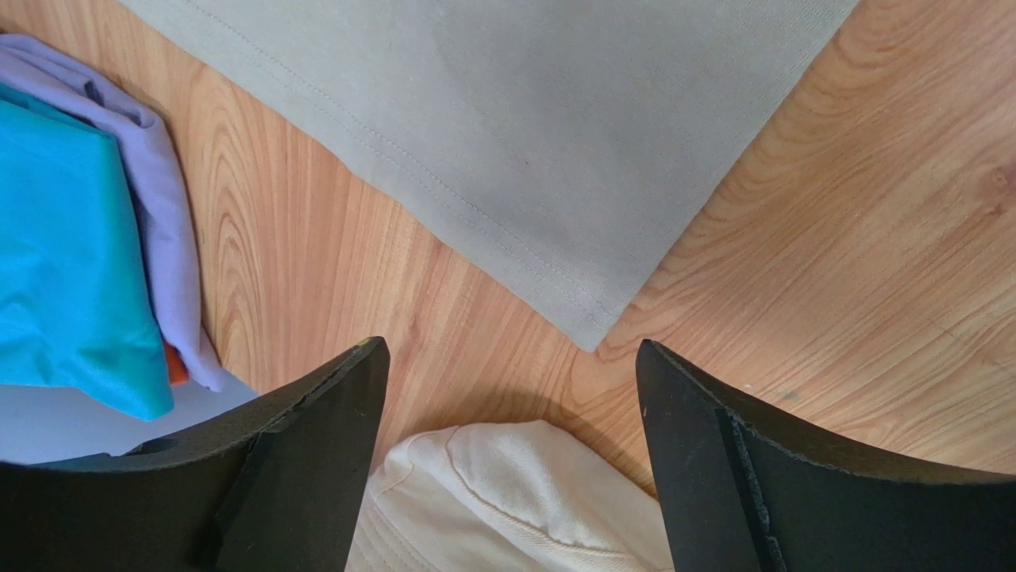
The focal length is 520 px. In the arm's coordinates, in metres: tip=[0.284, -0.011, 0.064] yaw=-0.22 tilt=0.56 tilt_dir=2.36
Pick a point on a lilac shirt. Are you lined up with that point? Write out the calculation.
Lilac shirt: pixel (40, 72)
Spot straight below the gripper: (583, 270)
Gap right in the image ≈ -0.289 m
Gap up in the image ≈ 0.044 m
Image right, in the arm's axes = (cos(yaw), sin(yaw)) = (cos(-0.22), sin(-0.22)) = (0.976, -0.218)
Image up, in the arm's axes = (-sin(yaw), cos(yaw)) = (0.218, 0.976)
Move = gap right · image right + gap up · image up = -0.289 · (0.976, -0.218) + 0.044 · (0.218, 0.976) = (-0.272, 0.106) m
Goal = tip + move = (0.284, -0.011) + (-0.272, 0.106) = (0.012, 0.095) m
Length of the move = √((-0.272)² + 0.106²) = 0.292 m
Lined up (within 0.02 m)? 0.292 ≥ 0.02, so no
